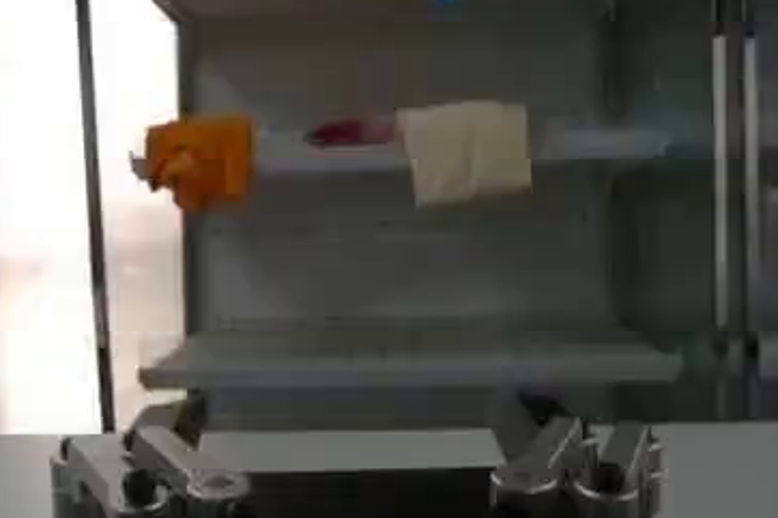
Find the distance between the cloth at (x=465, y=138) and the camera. 1145 mm
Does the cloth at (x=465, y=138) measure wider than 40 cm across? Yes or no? no
